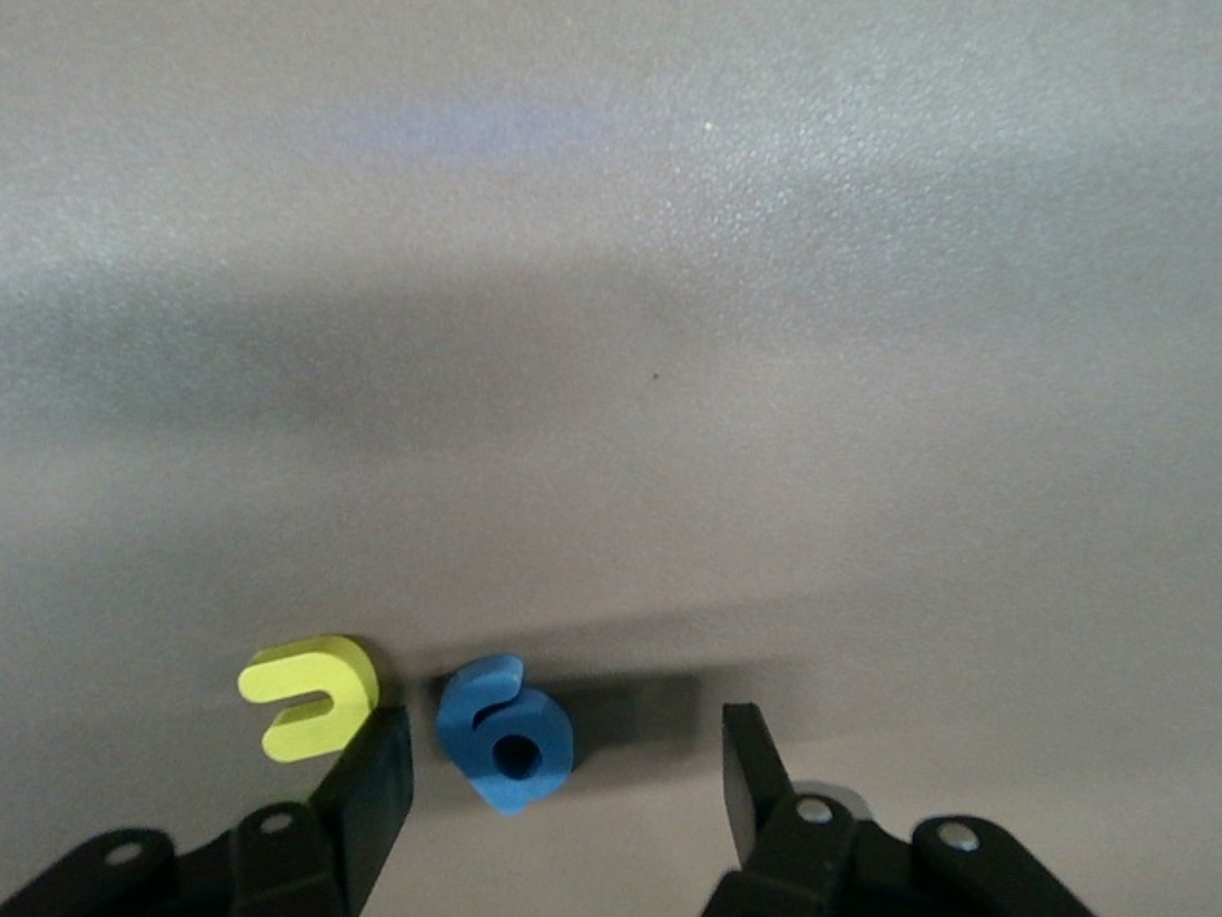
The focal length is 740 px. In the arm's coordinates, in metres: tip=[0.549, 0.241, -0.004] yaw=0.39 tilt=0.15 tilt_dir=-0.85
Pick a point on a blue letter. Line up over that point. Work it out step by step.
Blue letter: pixel (505, 730)
Going straight down, the gripper lands at: (566, 730)
Error right in the image ≈ -0.013 m
Error up in the image ≈ 0.006 m
Image right, in the arm's axes = (cos(yaw), sin(yaw)) = (cos(0.39), sin(0.39)) = (0.925, 0.380)
Image up, in the arm's axes = (-sin(yaw), cos(yaw)) = (-0.380, 0.925)
Move = error right · image right + error up · image up = -0.013 · (0.925, 0.380) + 0.006 · (-0.380, 0.925) = (-0.014, 0.001) m
Target = tip + move = (0.549, 0.241) + (-0.014, 0.001) = (0.535, 0.242) m
Length of the move = √((-0.014)² + 0.001²) = 0.014 m
Lined up already (within 0.02 m)? 0.014 < 0.02, so yes
